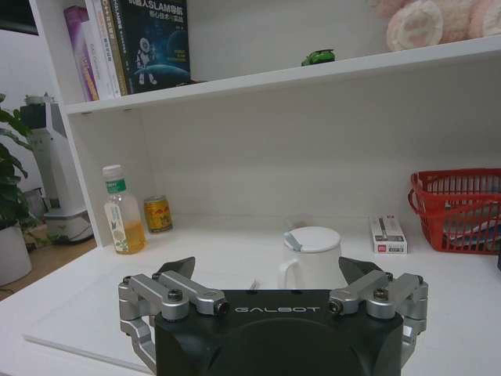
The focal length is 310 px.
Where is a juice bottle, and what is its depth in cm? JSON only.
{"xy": [120, 207], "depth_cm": 67.6}
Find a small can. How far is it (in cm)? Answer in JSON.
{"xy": [157, 211], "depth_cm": 79.2}
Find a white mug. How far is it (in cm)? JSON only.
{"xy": [311, 248], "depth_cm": 42.5}
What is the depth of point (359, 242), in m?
0.628
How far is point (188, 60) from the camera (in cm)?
78.6
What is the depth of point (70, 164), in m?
2.768
